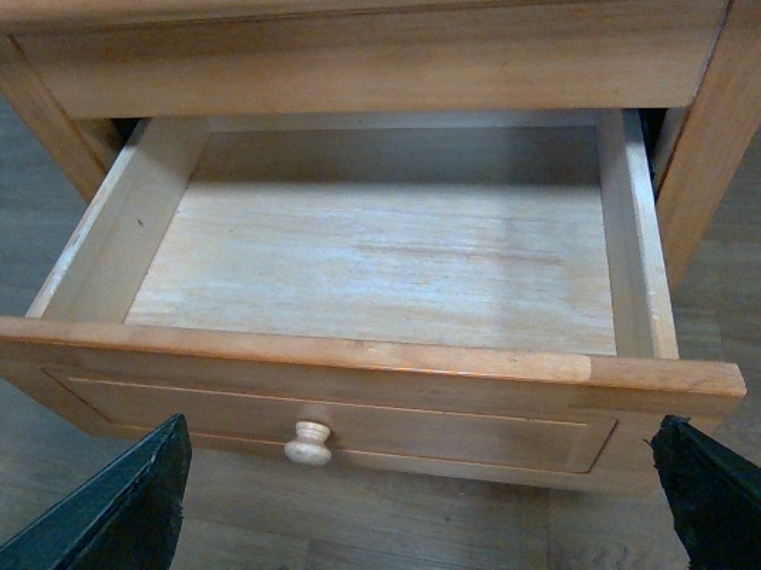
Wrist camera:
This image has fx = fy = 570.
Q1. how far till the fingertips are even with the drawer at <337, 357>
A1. 12.2 cm

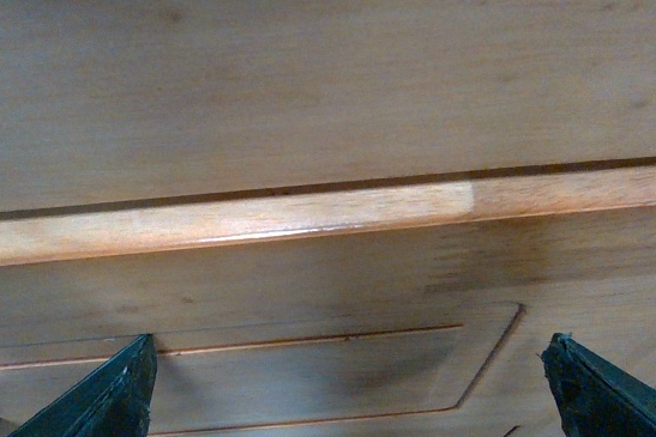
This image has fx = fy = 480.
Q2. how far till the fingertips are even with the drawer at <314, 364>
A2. 0.7 cm

